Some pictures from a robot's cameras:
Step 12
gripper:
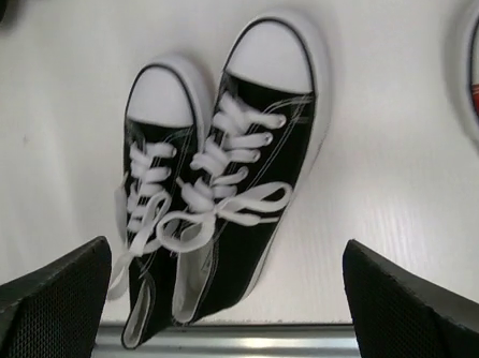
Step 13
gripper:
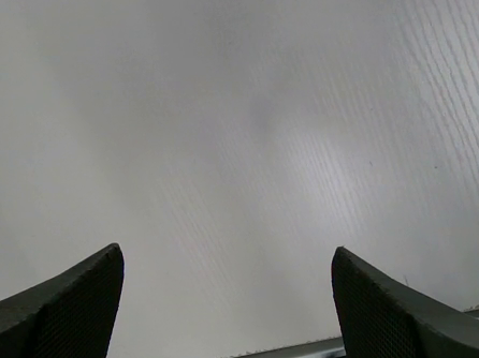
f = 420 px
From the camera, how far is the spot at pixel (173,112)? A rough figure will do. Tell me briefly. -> Estimated at 32 cm.
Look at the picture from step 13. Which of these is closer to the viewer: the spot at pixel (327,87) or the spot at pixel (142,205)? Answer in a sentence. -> Pretty sure it's the spot at pixel (327,87).
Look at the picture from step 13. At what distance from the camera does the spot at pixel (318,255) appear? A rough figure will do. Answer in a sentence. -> The camera is 34 cm from the spot at pixel (318,255).
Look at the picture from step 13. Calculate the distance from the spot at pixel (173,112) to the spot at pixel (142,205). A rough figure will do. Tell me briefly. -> Straight line: 9 cm.
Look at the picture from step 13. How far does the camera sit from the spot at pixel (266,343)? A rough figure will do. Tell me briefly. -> Estimated at 38 cm.
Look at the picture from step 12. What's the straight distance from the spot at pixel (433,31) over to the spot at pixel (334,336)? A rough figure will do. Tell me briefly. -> ~25 cm
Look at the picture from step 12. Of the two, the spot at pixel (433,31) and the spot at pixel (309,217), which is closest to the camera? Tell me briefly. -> The spot at pixel (433,31), I think.
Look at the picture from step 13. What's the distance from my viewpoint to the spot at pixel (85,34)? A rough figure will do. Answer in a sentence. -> The depth is 32 cm.
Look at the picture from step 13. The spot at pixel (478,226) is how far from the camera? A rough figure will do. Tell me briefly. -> About 30 cm.
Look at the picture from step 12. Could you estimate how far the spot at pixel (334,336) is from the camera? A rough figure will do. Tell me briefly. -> 36 cm.
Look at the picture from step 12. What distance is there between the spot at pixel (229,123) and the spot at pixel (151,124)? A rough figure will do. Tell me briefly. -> roughly 8 cm
